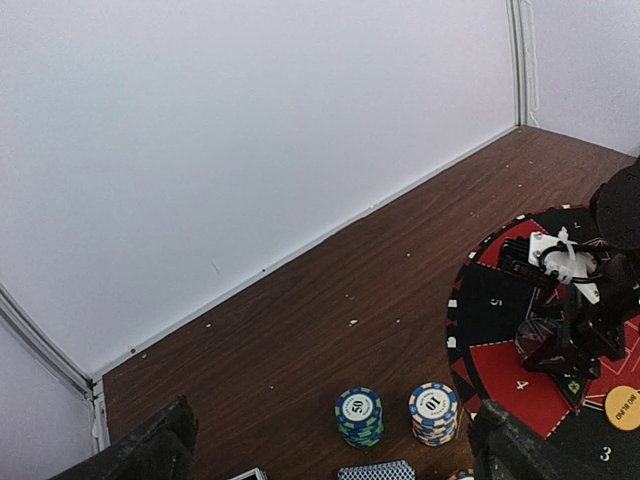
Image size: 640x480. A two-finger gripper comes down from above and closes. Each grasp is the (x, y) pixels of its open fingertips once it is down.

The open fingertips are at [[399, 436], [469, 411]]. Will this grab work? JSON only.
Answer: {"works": true}

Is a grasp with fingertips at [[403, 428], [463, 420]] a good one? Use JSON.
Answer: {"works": true}

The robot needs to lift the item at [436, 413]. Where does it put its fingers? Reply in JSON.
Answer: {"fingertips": [[399, 419], [467, 417]]}

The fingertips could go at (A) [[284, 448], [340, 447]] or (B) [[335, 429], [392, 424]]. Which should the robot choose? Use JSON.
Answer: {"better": "B", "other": "finger_hits_object"}

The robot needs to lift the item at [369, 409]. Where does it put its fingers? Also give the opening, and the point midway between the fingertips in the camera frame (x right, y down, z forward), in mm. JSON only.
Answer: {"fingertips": [[331, 435], [394, 409]], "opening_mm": 64, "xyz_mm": [32, 160, 284]}

